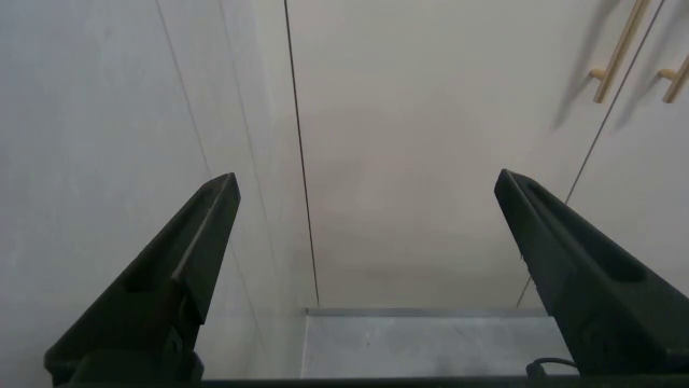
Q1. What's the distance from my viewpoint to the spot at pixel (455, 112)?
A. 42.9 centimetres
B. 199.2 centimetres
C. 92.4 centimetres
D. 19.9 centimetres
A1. A

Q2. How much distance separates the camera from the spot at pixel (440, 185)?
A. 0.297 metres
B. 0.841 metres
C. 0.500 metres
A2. C

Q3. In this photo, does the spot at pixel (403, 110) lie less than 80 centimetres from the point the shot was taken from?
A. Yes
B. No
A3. A

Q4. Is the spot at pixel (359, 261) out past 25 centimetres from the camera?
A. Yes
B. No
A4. A

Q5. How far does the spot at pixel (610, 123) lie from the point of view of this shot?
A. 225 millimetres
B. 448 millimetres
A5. B

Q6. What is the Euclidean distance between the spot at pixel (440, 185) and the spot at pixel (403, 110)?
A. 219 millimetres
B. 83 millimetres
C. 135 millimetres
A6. C

